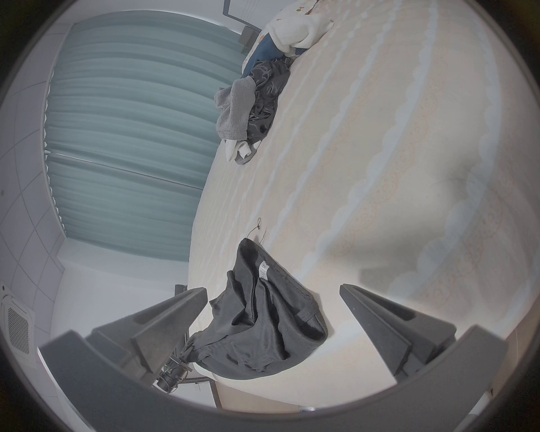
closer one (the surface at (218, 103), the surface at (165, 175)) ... the surface at (218, 103)
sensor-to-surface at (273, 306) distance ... 6.3 in
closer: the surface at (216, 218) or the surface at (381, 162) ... the surface at (381, 162)
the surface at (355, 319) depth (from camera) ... 3.7 in
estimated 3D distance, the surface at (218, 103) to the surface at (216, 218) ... 15.9 in
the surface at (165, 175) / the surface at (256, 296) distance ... 71.9 in
